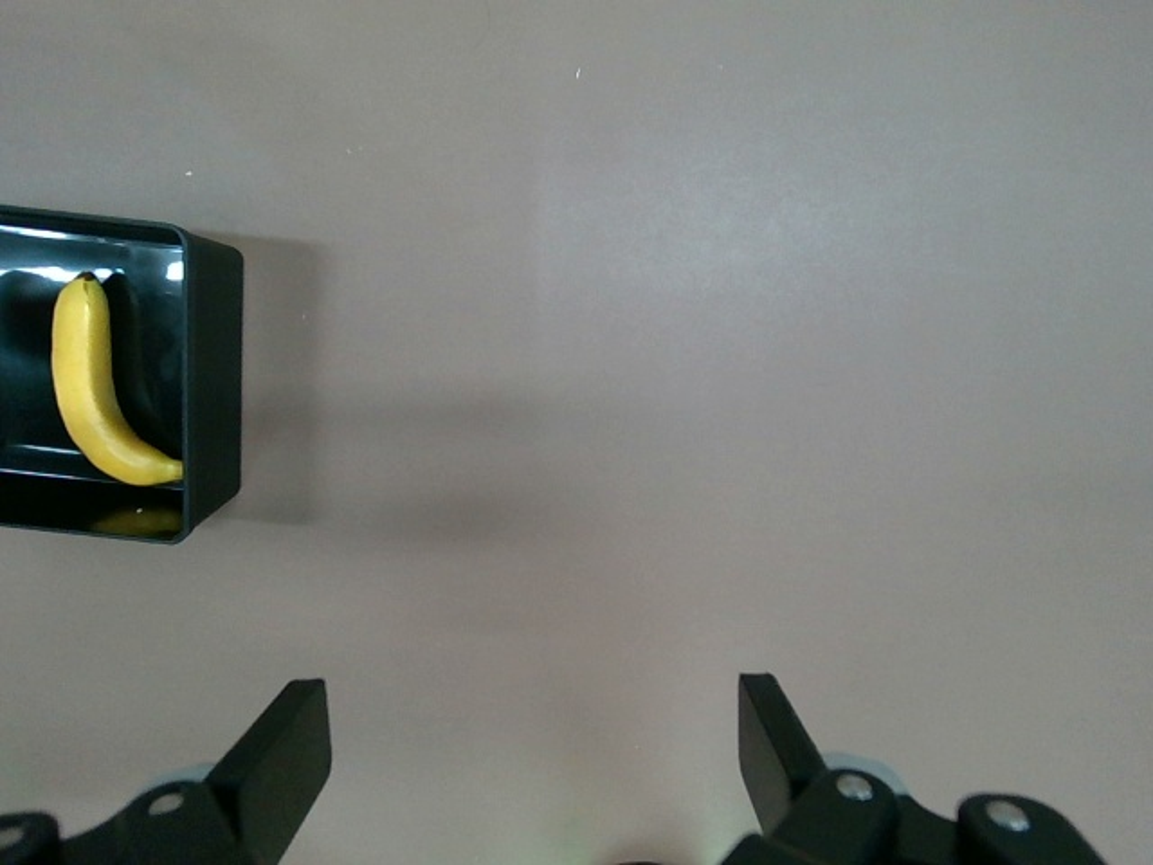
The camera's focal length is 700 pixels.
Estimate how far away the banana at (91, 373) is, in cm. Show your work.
Real span ≈ 16.5 cm
Edges: (57, 298), (142, 485)
Span in the image = √((142 − 57)² + (485 − 298)²) = 205 px
Depth = focal length × real span / span in the image = 700 × 16.5 / 205 = 56.3 cm
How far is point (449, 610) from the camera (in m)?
0.645
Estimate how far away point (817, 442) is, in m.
0.604
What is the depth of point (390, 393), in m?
0.609
